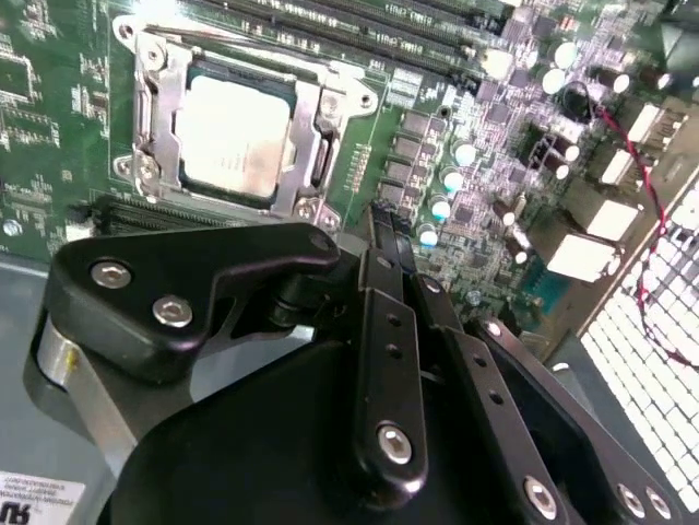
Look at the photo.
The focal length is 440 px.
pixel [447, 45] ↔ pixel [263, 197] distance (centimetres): 9
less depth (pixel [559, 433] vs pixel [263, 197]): pixel [559, 433]
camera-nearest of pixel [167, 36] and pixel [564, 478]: pixel [564, 478]
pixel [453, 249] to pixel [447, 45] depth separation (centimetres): 5
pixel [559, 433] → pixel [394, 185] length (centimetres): 12
